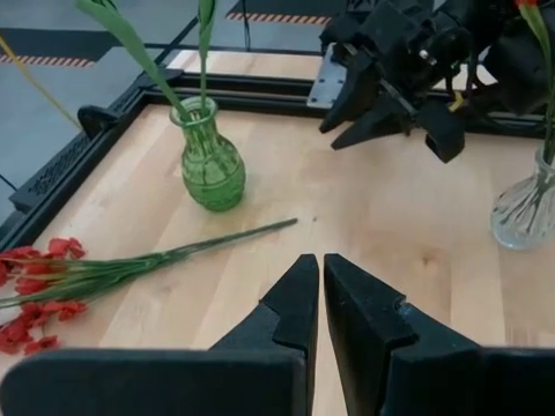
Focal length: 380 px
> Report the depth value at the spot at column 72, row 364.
Roughly 3.5cm from the viewpoint.
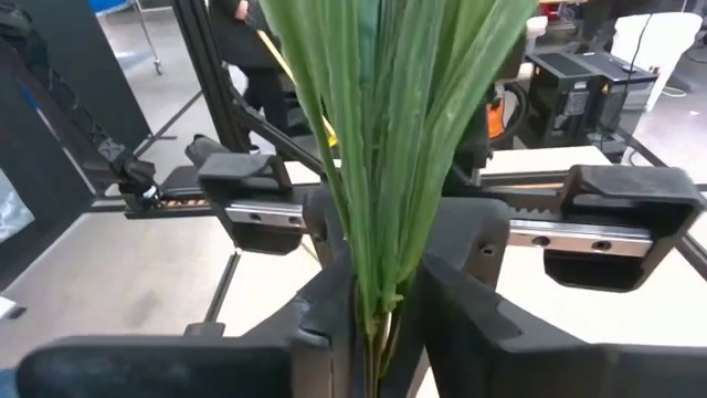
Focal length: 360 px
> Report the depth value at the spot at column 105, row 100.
Roughly 251.7cm from the viewpoint.
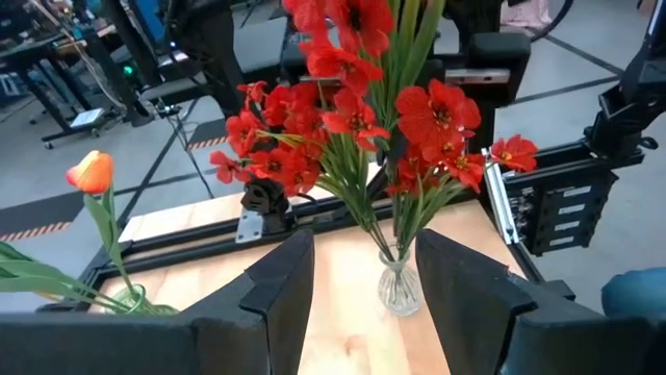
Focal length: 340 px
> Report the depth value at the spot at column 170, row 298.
Roughly 58.1cm from the viewpoint.
